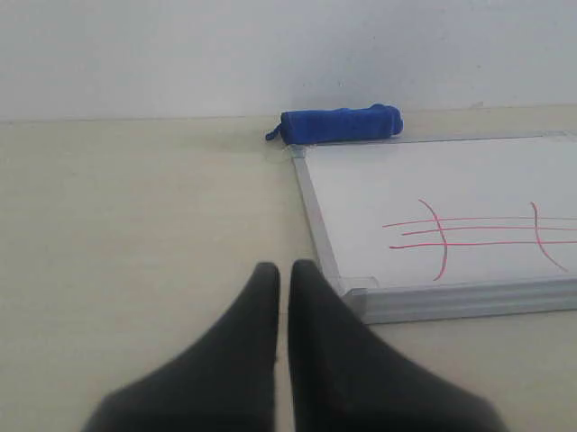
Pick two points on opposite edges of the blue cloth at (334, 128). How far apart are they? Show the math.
True size: about 3.8 cm
Opposite edges: (333, 111), (335, 141)
Size in the image = sqrt((335 - 333)^2 + (141 - 111)^2) = 30 px
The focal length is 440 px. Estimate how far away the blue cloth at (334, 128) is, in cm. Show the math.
Depth = focal length * true size / size in the image = 440 * 3.8 / 30 = 55.7 cm
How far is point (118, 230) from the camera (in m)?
0.436
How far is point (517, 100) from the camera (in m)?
0.698
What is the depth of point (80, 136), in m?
0.613
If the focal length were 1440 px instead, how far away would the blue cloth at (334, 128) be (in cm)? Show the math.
Depth = focal length * true size / size in the image = 1440 * 3.8 / 30 = 182.4 cm
